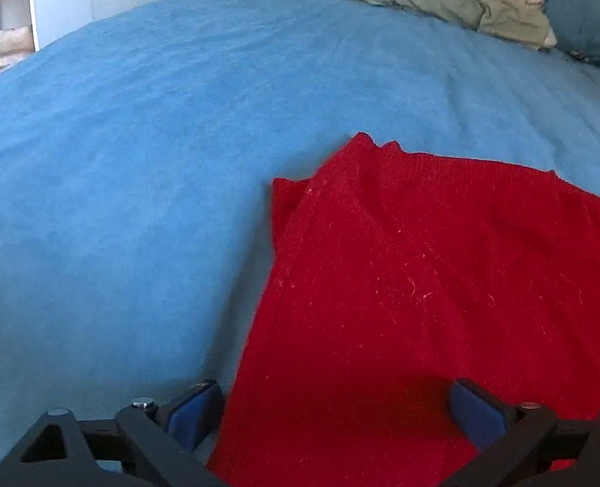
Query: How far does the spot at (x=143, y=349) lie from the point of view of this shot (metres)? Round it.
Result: about 0.14 m
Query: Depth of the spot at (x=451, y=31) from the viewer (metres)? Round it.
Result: about 0.73 m
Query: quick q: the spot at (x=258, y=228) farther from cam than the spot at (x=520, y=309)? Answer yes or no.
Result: yes
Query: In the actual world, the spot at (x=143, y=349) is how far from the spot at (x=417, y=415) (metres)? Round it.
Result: about 0.11 m
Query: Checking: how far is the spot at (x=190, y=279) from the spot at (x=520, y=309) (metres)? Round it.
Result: about 0.16 m
